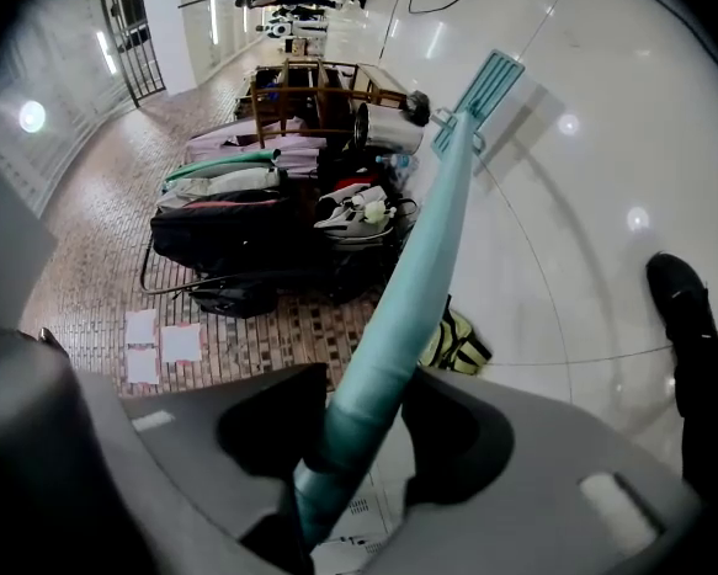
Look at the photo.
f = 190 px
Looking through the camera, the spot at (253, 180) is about 0.639 meters away.
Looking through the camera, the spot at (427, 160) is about 0.705 meters away.
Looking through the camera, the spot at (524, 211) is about 0.381 meters away.
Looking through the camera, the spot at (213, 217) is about 0.582 meters away.
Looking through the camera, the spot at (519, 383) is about 0.453 meters away.
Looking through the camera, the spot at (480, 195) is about 0.505 meters away.
